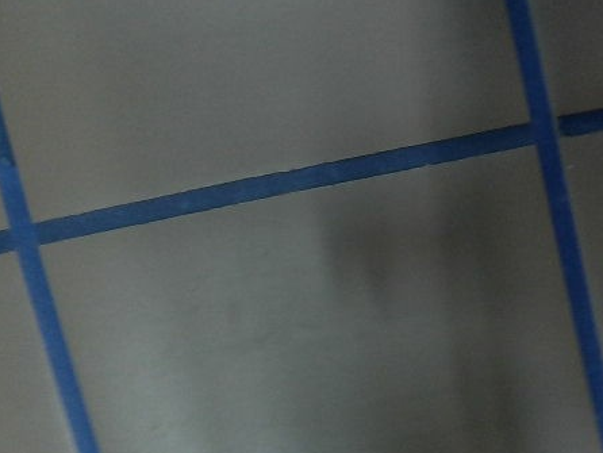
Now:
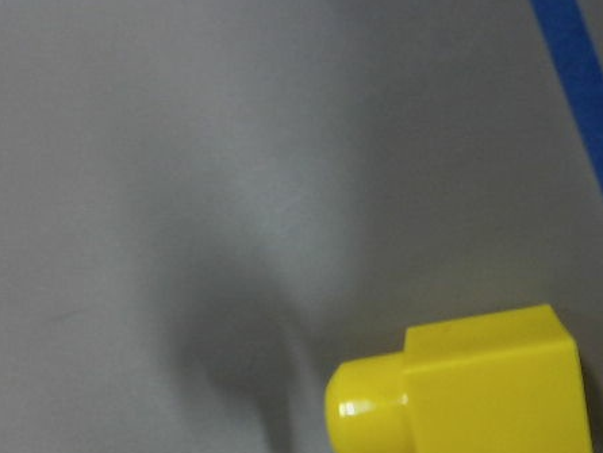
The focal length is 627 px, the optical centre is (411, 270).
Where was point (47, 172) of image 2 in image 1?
out of view
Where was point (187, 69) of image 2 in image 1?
[11, 332]
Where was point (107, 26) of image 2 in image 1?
out of view
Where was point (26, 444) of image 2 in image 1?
out of view
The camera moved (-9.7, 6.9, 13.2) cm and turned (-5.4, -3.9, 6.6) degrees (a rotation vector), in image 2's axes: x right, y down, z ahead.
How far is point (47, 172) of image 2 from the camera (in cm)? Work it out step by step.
Match in image 1: out of view, so can't triangulate
Estimated depth ≈ 15.9 cm
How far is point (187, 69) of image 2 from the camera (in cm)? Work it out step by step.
Match in image 1: (11, 332)
Lens distortion: small
Without the rotation = (11, 332) rotated by (5.4, 3.9, -6.6) degrees = (77, 313)
Disparity in y = 313 - 69 = 244 px
Pixels from centre = 313 - 270 = 43 px
Depth = (focal length * move down - pixels from centre * move ahead) / disparity = (627 * 6.9 - 43 * 13.2) / 244 = (4326.3 - 567.6) / 244 = 3758.7 / 244 = 15.4 cm
